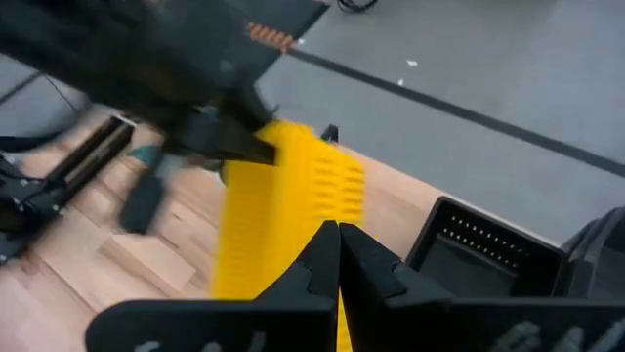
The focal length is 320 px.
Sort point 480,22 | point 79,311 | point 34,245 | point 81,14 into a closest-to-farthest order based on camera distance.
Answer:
point 81,14 < point 79,311 < point 34,245 < point 480,22

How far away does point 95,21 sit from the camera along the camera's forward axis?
16.4 centimetres

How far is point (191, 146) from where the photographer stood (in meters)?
0.193

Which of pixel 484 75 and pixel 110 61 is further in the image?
pixel 484 75

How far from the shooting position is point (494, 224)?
0.963 ft

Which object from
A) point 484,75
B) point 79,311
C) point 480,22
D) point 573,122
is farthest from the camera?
point 480,22

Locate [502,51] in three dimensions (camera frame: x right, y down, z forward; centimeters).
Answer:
(117.0, -76.2, 189.0)

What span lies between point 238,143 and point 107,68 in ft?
0.267

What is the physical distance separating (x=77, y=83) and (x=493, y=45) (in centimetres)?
228.6

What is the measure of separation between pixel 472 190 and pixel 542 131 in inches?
20.63

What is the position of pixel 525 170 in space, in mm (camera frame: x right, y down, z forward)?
(1023, -34, 1475)

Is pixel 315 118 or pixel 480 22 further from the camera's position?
pixel 480 22

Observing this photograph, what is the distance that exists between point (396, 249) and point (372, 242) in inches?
11.04

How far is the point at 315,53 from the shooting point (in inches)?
82.03

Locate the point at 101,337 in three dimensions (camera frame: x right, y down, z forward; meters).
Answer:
(-0.024, 0.018, 0.036)

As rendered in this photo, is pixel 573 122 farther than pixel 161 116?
Yes

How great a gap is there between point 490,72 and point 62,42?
2.098 meters

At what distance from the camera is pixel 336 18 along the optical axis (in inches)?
89.21

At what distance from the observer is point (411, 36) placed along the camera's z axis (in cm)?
205.3

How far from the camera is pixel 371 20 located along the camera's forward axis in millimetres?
2197

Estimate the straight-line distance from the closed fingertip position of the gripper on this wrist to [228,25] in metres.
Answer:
0.115

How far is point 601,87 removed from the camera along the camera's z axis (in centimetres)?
167.1

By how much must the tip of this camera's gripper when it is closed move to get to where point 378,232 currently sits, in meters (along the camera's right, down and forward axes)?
(0.069, 0.043, 0.251)

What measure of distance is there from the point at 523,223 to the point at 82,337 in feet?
5.059

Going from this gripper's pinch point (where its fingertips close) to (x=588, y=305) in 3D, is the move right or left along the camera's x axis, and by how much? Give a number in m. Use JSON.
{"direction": "right", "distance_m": 0.021}

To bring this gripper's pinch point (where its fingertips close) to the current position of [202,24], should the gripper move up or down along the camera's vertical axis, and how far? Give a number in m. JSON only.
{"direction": "up", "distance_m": 0.091}

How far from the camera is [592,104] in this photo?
5.337ft
